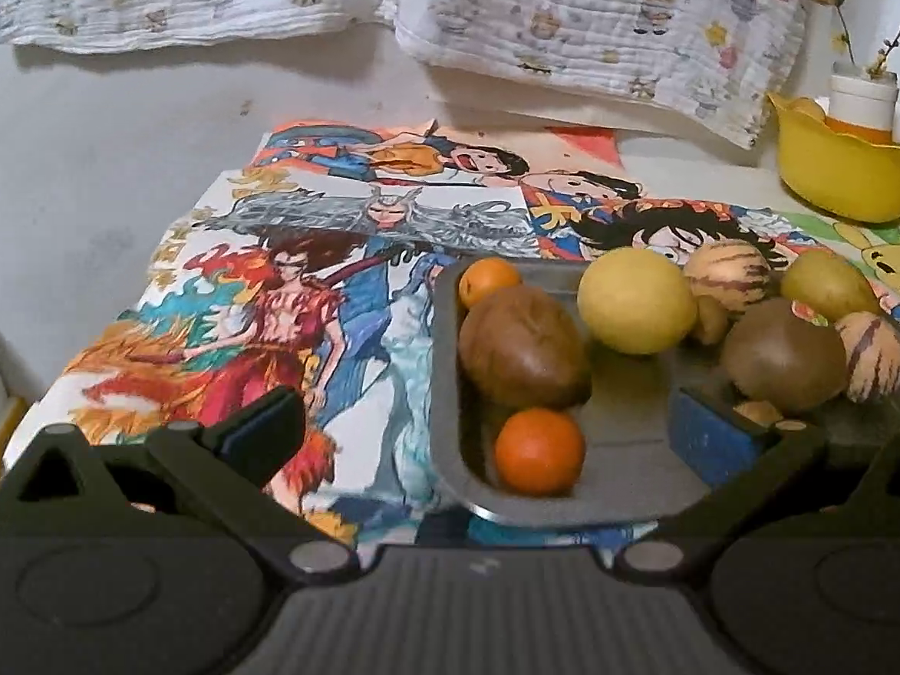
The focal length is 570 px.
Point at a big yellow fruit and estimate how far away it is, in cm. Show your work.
Position in the image: (637, 300)
Opposite edges: (612, 250), (657, 353)
Span in pixels = √((657 − 612)² + (353 − 250)²) = 112 px
Actual span ≈ 5.8 cm
Depth = focal length × actual span / span in pixels = 570 × 5.8 / 112 = 29.5 cm
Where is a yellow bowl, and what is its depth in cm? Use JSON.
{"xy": [848, 175], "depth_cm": 49.3}
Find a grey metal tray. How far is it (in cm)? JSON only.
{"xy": [450, 458], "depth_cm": 20.1}
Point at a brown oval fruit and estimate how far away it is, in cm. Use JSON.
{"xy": [522, 347], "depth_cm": 22.3}
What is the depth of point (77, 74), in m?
0.53
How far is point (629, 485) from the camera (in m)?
0.21
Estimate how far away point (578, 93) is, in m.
0.59
